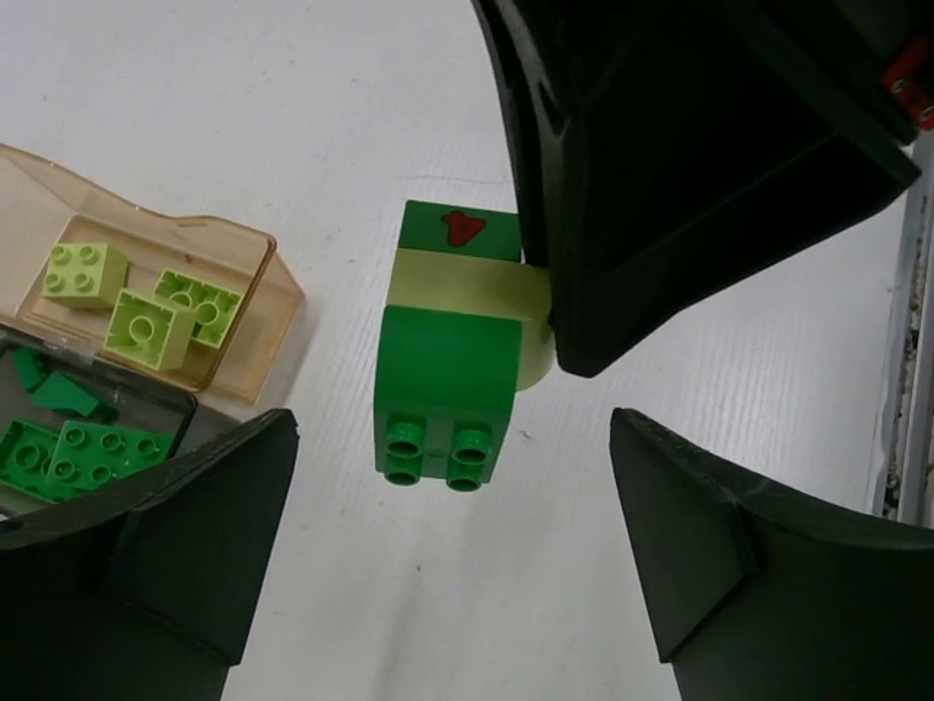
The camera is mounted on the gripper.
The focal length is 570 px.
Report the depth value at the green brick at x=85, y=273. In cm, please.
~30.1 cm

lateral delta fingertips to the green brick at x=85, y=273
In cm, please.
left: 19.9 cm

